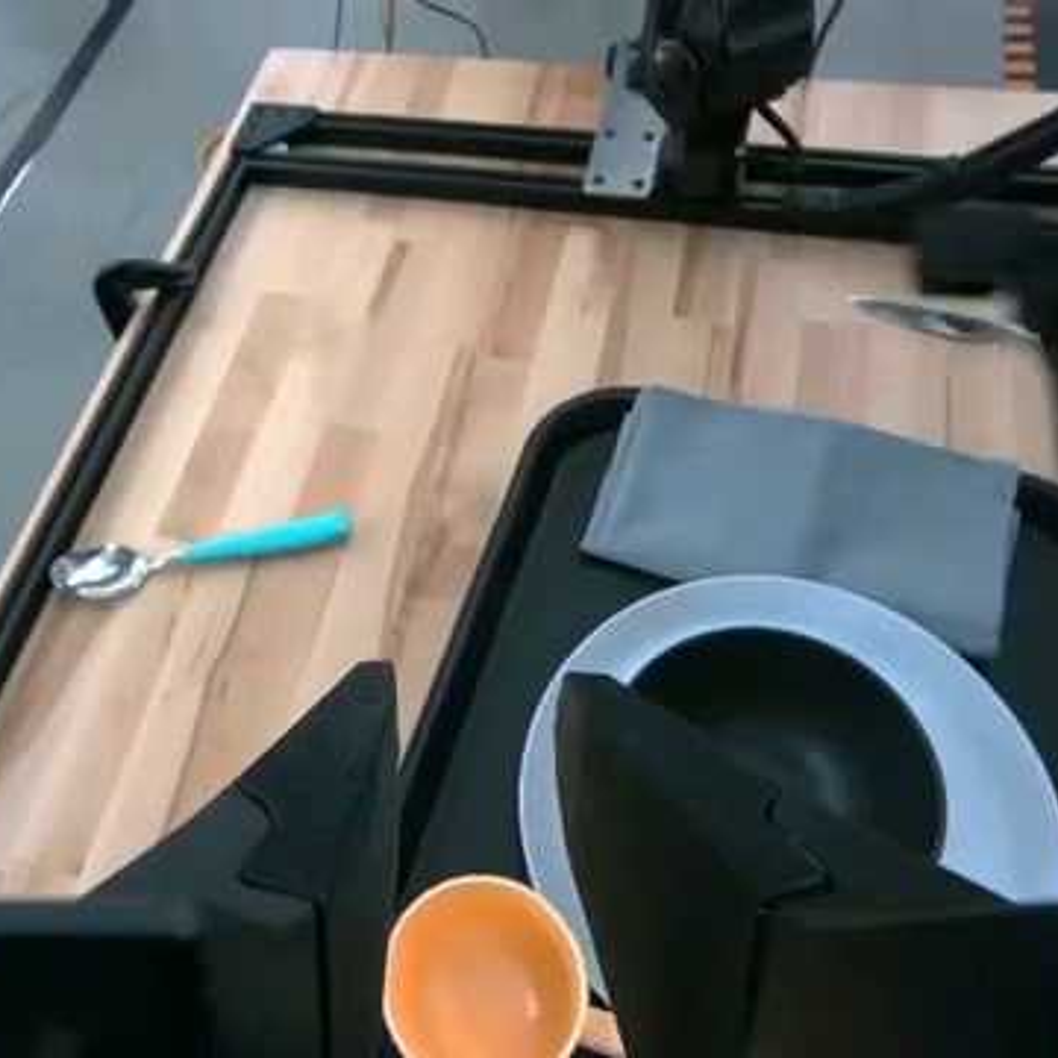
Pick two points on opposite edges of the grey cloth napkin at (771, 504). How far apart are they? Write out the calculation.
Physical size ≈ 24.3 cm
Opposite edges: (611, 464), (1007, 563)
Size in pixels = √((1007 - 611)² + (563 - 464)²) = 408 px
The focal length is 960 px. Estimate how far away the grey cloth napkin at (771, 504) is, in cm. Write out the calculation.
Depth = focal length × physical size / size in pixels = 960 × 24.3 / 408 = 57.2 cm
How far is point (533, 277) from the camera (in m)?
0.759
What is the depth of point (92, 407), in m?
0.722
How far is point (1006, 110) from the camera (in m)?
0.793
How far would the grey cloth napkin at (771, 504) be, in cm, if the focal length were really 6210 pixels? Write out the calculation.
Depth = focal length × physical size / size in pixels = 6210 × 24.3 / 408 = 369.9 cm
